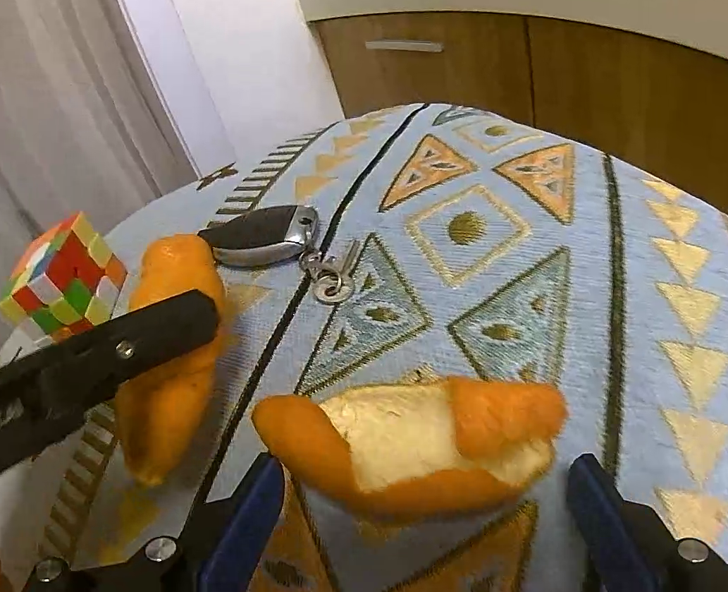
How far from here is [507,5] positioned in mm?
298

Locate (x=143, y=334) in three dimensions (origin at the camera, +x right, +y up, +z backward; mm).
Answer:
(-65, -9, -115)

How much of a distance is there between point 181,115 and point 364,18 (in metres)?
0.279

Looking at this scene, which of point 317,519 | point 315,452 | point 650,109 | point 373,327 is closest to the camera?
point 315,452

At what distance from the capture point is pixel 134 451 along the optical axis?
0.115 m

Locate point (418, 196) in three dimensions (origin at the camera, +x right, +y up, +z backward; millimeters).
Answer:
(26, 49, -210)

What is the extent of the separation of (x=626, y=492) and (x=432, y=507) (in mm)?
57

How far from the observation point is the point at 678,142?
0.828 ft

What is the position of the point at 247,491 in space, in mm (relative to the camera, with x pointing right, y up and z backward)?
(-28, -43, -90)

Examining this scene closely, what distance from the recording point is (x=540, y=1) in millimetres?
268

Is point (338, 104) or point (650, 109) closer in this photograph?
point (650, 109)

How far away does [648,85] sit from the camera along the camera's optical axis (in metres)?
0.246

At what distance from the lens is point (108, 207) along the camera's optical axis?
843 millimetres

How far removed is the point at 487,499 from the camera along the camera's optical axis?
0.324 feet

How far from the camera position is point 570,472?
102mm

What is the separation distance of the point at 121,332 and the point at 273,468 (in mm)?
58

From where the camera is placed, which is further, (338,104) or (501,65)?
(338,104)

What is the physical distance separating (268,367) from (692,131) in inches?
12.59

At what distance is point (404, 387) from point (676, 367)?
92mm

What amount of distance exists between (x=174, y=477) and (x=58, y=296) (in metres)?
0.123

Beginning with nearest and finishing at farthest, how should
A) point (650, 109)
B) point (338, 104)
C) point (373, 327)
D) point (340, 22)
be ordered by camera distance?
point (373, 327), point (650, 109), point (340, 22), point (338, 104)

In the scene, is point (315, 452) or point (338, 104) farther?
point (338, 104)

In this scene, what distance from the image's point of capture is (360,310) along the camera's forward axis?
0.174 meters
